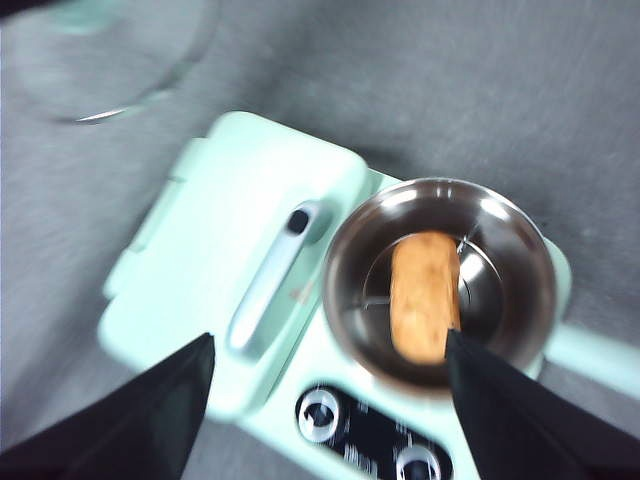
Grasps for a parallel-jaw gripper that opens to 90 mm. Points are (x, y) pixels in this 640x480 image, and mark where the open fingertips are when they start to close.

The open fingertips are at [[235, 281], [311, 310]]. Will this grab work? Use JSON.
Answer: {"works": true}

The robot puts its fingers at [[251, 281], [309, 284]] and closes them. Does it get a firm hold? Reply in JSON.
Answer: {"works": true}

